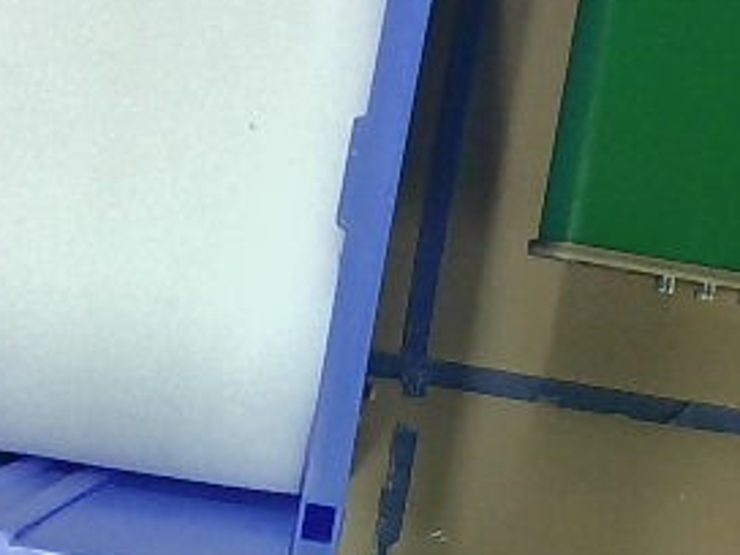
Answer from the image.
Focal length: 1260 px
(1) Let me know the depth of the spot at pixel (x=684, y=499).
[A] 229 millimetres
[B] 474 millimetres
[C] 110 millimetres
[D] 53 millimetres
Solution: [B]
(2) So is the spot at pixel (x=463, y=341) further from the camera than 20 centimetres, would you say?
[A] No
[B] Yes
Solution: [B]
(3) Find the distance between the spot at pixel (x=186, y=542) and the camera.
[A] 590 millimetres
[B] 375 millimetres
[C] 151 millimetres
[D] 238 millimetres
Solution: [B]
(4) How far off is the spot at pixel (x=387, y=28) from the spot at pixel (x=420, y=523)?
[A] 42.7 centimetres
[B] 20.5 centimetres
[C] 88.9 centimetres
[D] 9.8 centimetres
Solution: [B]
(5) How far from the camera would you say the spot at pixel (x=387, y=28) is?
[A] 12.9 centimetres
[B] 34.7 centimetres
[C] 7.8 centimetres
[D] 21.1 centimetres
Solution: [B]
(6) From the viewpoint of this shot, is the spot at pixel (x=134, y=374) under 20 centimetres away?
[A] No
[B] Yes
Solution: [A]
